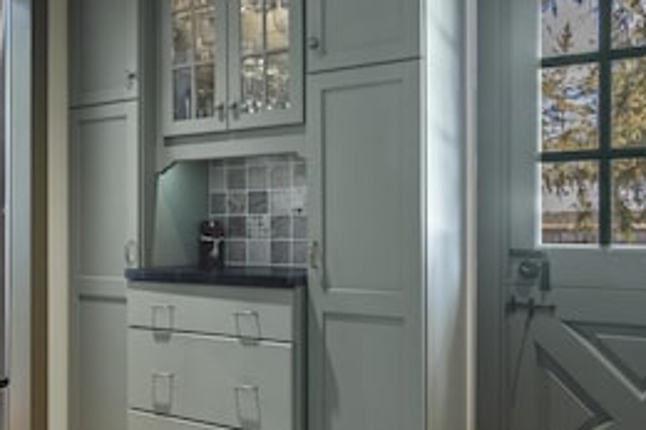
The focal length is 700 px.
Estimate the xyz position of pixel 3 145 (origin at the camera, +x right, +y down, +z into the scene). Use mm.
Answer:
(-758, -165, 1542)

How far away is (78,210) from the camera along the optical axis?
9.68 ft

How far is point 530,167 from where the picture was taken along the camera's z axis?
265 centimetres

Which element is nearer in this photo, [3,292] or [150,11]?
[3,292]

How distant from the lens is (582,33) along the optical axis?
103 inches

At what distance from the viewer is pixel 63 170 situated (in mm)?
2947

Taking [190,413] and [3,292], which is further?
[190,413]

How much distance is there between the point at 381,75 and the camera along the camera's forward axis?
2.33m

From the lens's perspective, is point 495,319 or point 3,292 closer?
point 3,292

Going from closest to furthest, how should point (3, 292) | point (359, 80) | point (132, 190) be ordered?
point (3, 292)
point (359, 80)
point (132, 190)

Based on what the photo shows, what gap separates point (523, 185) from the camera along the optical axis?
2.66 meters

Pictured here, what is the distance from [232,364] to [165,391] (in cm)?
33

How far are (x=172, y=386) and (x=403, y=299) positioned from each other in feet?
3.15

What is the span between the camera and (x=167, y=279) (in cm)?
259

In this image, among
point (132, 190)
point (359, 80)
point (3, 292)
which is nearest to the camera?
point (3, 292)

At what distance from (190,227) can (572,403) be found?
165 centimetres

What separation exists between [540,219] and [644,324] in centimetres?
47

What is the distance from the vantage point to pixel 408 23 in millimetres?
2284

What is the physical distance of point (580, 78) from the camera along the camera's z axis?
2612 millimetres

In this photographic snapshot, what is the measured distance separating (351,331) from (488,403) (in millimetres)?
657

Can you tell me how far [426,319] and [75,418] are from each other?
5.49 feet

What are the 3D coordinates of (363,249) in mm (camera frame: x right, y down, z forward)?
(116, 115, 2351)

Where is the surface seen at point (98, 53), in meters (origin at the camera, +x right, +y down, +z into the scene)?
(-0.99, -0.70, 2.91)
